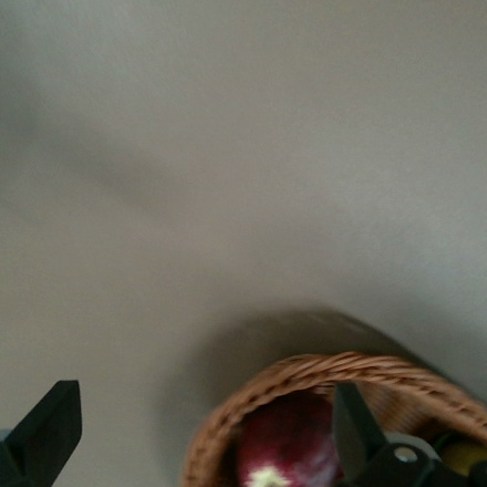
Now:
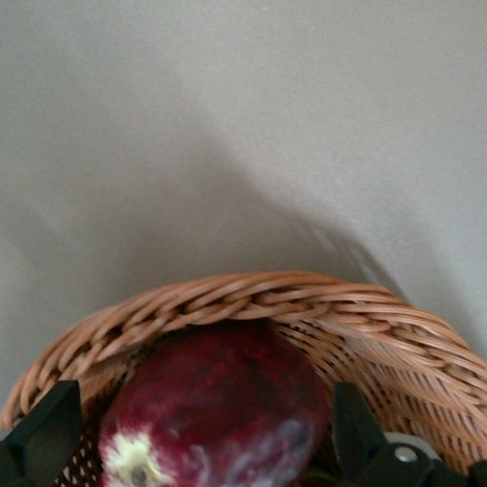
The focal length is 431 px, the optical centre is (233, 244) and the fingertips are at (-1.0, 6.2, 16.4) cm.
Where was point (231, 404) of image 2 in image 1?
[303, 437]
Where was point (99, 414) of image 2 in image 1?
[227, 462]
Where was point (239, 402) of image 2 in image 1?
[307, 435]
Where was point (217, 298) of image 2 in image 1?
[269, 387]
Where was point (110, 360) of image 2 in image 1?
[226, 435]
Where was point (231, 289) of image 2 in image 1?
[275, 380]
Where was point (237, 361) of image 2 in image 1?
[296, 415]
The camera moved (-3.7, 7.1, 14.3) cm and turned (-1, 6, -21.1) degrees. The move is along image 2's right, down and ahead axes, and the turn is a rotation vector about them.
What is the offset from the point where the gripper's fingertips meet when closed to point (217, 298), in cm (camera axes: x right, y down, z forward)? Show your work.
In image 1: (269, 387)
Lens distortion: small
Corrected for the turn = (269, 387) rotated by (1, -6, 21.1) degrees = (172, 374)
Shift in y = 374 - 298 = 76 px
Pixels from centre = 374 - 244 = 130 px
Depth = (focal length * move down - pixels from centre * move ahead) / shift = (431 * 7.1 - 130 * 14.3) / 76 = (3060.1 - 1859) / 76 = 1201.1 / 76 = 15.8 cm
Right of the camera = (x - centre x) * depth / focal length = (217 - 233) * 15.8 / 431 = -0.6 cm
Down from the camera = (y - centre y) * depth / focal length = (298 - 244) * 15.8 / 431 = 2.0 cm
From the fingertips = (right, down, depth) - fingertips = (-0.6, 2.0, 15.8) - (-1.0, 6.2, 16.4) = (0.4, -4.2, -0.6) cm
Between the fingers? no
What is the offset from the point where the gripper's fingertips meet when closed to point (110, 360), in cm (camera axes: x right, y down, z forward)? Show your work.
In image 1: (226, 435)
Lens distortion: small
Corrected for the turn = (226, 435) rotated by (1, -6, 21.1) degrees = (114, 405)
Shift in y = 405 - 360 = 45 px
Pixels from centre = 405 - 244 = 161 px
Depth = (focal length * move down - pixels from centre * move ahead) / shift = (431 * 7.1 - 161 * 14.3) / 45 = (3060.1 - 2302.3) / 45 = 757.8 / 45 = 16.8 cm
Right of the camera = (x - centre x) * depth / focal length = (110 - 233) * 16.8 / 431 = -4.8 cm
Down from the camera = (y - centre y) * depth / focal length = (360 - 244) * 16.8 / 431 = 4.5 cm
From the fingertips = (right, down, depth) - fingertips = (-4.8, 4.5, 16.8) - (-1.0, 6.2, 16.4) = (-3.8, -1.7, 0.4) cm
Between the fingers? maybe
